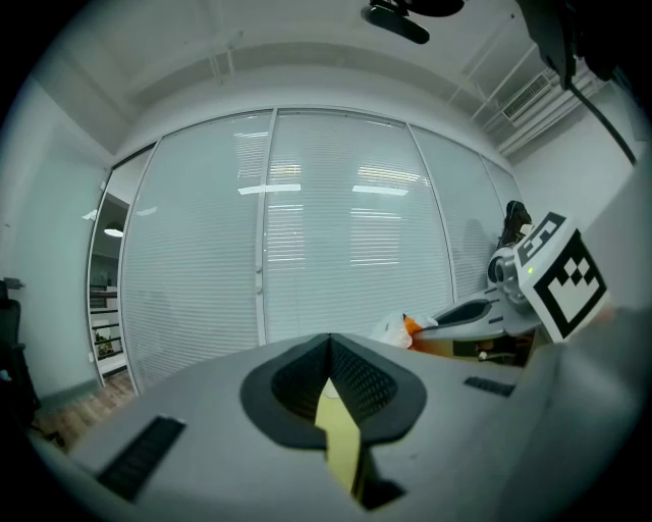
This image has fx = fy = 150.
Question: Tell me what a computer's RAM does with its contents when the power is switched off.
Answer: It loses them

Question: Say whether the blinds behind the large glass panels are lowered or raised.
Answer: Lowered

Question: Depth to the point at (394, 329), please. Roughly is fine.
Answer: 15 cm.

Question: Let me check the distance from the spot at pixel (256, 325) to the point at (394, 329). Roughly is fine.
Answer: 64 cm.

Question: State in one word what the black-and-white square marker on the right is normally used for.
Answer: Tracking

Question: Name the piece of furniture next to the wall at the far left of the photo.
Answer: A black chair

